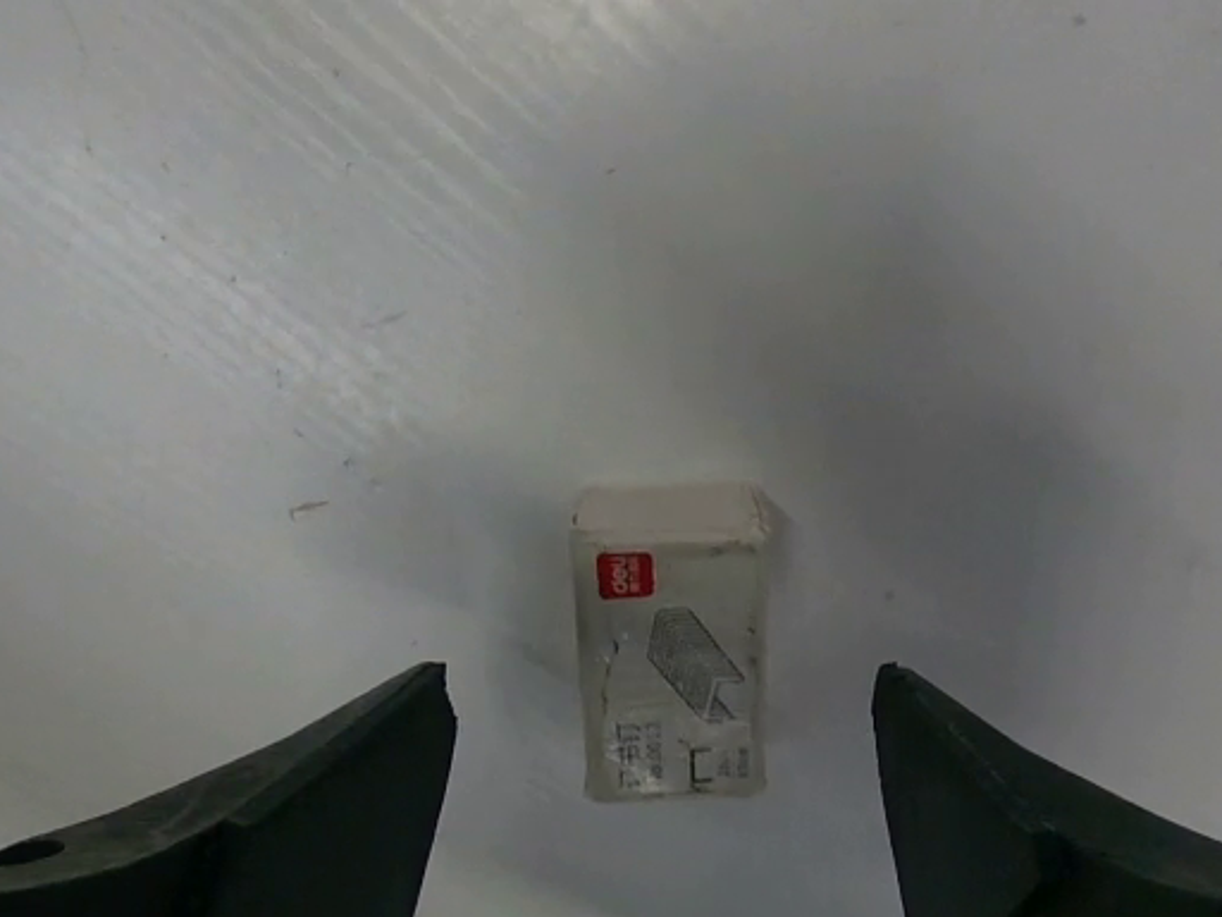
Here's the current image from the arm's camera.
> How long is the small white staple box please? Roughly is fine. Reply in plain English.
2 inches or so.
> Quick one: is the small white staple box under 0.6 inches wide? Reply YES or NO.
NO.
